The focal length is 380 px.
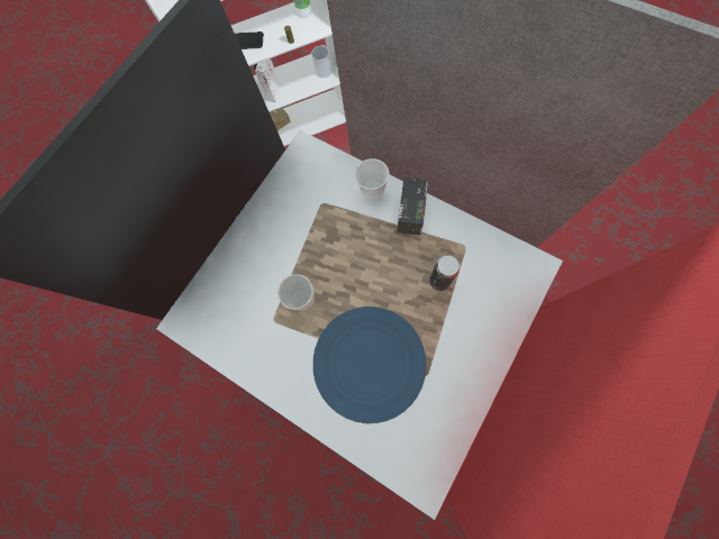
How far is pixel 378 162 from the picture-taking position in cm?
97.3

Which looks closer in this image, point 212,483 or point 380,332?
point 380,332

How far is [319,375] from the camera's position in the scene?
2.940ft

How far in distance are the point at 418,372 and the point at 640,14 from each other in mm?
771

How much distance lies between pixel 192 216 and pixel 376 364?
2.145 ft

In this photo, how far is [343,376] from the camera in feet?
2.955

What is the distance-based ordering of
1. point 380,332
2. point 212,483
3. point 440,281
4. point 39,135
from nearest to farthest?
point 440,281 < point 380,332 < point 212,483 < point 39,135

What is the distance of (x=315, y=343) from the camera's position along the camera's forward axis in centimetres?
93.1

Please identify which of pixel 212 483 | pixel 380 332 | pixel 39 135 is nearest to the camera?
pixel 380 332

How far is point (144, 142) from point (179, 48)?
203mm

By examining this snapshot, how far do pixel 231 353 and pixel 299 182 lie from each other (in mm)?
487

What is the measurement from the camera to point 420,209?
0.931m

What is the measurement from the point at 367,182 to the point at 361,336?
1.366 ft

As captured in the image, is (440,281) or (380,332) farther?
(380,332)

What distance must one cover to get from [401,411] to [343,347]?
19.8 cm

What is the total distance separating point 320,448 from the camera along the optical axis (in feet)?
5.124

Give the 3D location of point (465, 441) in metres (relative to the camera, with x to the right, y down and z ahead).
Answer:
(0.237, 0.385, 0.848)

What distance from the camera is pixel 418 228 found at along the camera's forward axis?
37.26 inches

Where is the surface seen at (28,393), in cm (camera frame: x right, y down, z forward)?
(-148.5, 55.7, 170.7)

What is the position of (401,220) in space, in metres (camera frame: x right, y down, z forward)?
(0.103, -0.119, 0.927)

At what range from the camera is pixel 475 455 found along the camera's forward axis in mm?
1128

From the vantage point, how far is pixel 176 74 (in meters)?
0.800
